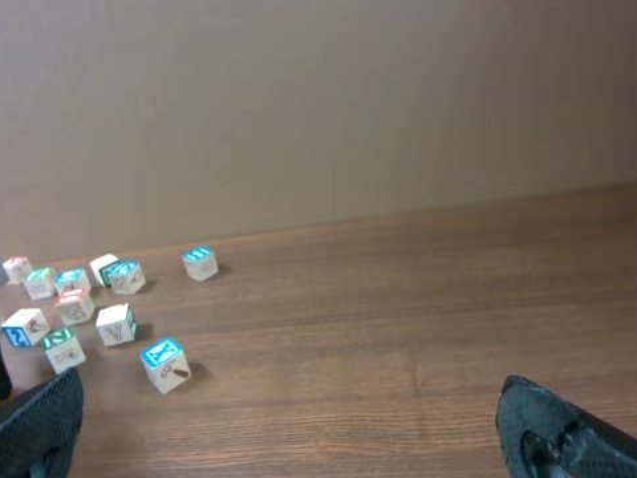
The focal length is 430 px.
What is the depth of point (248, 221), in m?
0.639
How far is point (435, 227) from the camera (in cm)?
56.2
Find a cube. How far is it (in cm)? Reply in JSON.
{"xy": [163, 357], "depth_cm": 36.2}
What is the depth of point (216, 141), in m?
0.589
